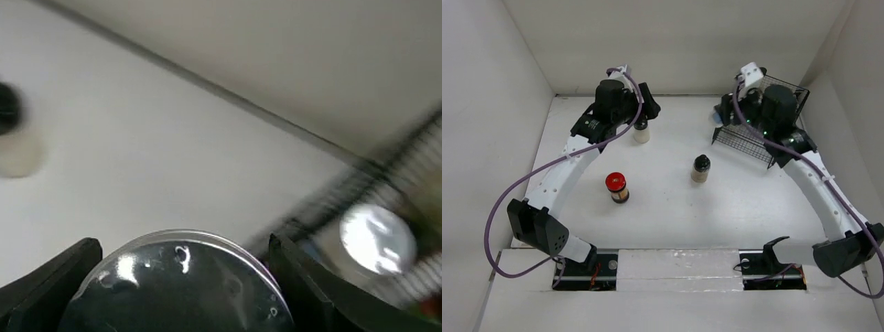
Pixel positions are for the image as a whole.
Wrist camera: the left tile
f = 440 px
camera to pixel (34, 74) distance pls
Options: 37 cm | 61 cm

61 cm

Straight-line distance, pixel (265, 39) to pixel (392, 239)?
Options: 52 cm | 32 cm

32 cm

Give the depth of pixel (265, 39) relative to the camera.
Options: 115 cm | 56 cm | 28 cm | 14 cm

56 cm

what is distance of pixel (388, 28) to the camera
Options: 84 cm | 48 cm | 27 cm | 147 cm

48 cm

